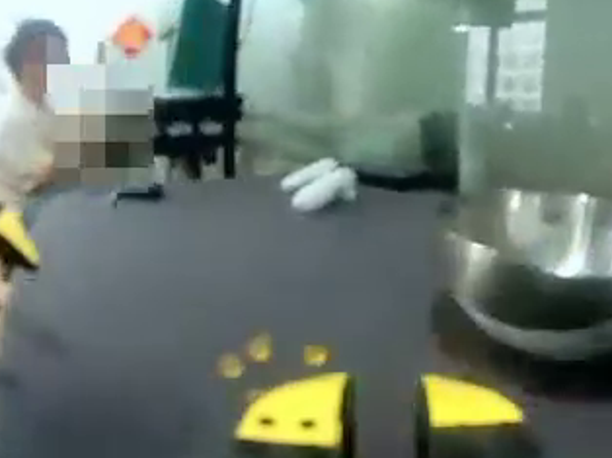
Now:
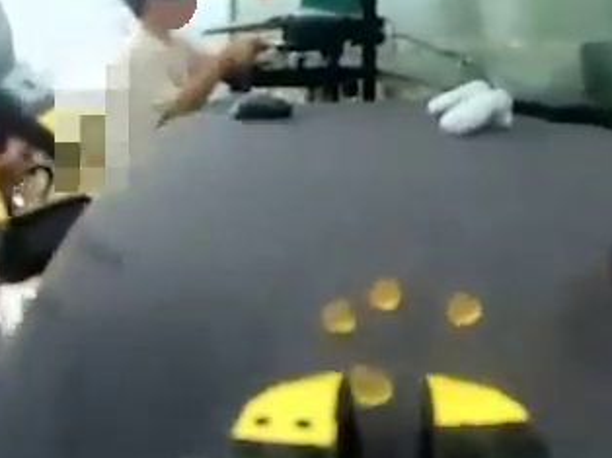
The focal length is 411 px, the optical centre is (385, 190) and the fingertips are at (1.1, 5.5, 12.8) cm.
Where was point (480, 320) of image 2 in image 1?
[326, 362]
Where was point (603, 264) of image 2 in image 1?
[423, 312]
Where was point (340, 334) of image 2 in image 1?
[232, 378]
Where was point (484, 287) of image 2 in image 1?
[330, 338]
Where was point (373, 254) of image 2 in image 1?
[246, 319]
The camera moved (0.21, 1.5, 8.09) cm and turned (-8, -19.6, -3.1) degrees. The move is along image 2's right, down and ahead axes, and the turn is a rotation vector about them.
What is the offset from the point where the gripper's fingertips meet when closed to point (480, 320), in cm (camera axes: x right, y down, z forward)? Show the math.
Same point in image 1: (326, 362)
Lens distortion: too large to triangulate
Depth ≈ 17.6 cm
Right of the camera ≈ 4.3 cm
Down from the camera ≈ 5.9 cm
Offset = (right, down, depth) − fingertips = (4.3, 5.9, 17.6) − (1.1, 5.5, 12.8) = (3.2, 0.4, 4.8) cm
Is that point where the fingertips would close? no
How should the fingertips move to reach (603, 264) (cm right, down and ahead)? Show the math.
Same point in image 1: (423, 312)
Lens distortion: too large to triangulate
Depth ≈ 21.8 cm
Right of the camera ≈ 13.0 cm
Down from the camera ≈ 4.4 cm
Offset = (right, down, depth) − fingertips = (13.0, 4.4, 21.8) − (1.1, 5.5, 12.8) = (11.9, -1.1, 9.0) cm
Is that point where the fingertips would close? no
